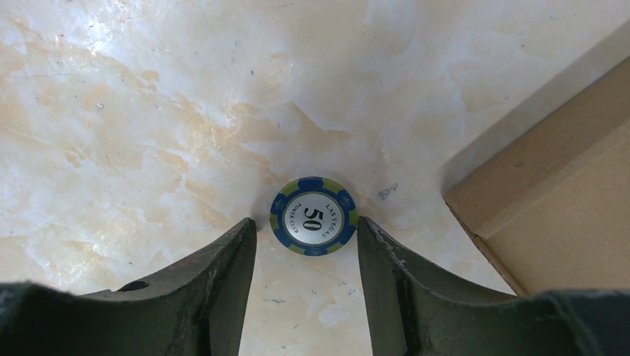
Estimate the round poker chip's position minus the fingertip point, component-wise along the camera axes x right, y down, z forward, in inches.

(0.1, -0.1, -0.1)

